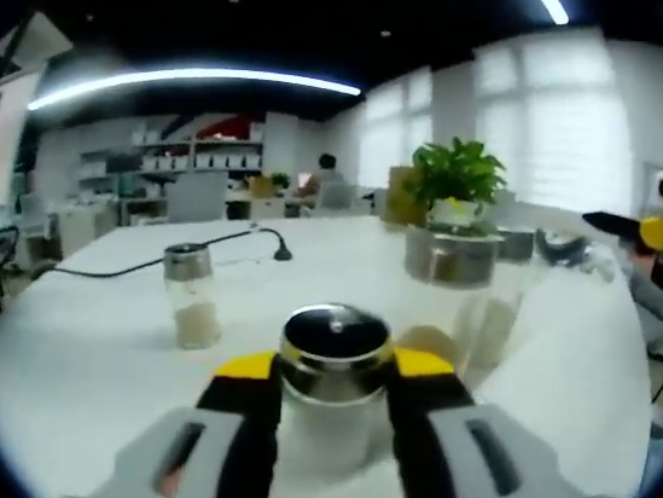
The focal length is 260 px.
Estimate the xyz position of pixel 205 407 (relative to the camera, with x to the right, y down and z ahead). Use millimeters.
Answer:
(-41, 53, 63)

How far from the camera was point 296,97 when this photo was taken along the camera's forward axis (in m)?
4.537

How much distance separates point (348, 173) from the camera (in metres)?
4.630

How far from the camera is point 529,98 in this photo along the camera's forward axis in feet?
4.863

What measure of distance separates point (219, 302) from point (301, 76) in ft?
12.156

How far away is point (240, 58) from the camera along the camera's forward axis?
8.377 ft

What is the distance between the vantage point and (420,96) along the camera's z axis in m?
2.780

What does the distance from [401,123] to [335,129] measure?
2.119m

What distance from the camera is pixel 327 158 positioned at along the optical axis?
9.318ft

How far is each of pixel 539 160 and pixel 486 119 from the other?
0.756m

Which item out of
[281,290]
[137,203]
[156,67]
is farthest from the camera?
[137,203]

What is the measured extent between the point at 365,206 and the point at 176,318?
3.067m

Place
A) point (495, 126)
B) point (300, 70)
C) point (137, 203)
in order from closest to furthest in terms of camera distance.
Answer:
point (495, 126)
point (300, 70)
point (137, 203)

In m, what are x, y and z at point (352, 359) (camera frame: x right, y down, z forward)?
(0.007, 0.039, 0.082)

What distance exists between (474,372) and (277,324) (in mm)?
201

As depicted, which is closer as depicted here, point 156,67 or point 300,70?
point 156,67

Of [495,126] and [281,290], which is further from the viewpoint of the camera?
[495,126]

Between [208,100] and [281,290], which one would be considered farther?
[208,100]

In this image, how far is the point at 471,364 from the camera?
0.183 metres

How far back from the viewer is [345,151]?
4.656m

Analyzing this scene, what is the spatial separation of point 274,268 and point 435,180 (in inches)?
26.30

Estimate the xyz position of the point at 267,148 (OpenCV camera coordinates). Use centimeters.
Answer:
(-131.8, -205.2, 475.4)

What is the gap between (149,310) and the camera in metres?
0.245
